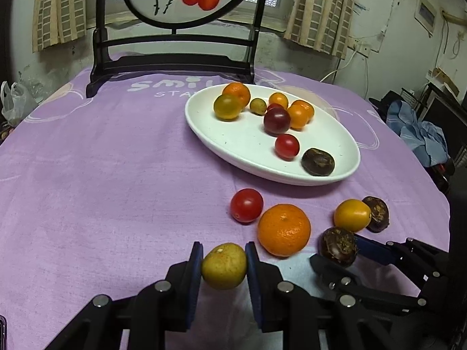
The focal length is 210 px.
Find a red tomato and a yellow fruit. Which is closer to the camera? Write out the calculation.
Red tomato: pixel (246, 203), depth ≈ 17.4 cm
Yellow fruit: pixel (225, 264), depth ≈ 10.4 cm
Comparison: 10.4 < 17.4
Answer: yellow fruit
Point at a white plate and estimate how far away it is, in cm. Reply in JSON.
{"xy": [240, 141], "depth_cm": 26.1}
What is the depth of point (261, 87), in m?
0.351
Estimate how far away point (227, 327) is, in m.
0.126
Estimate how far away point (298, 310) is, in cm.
6.2
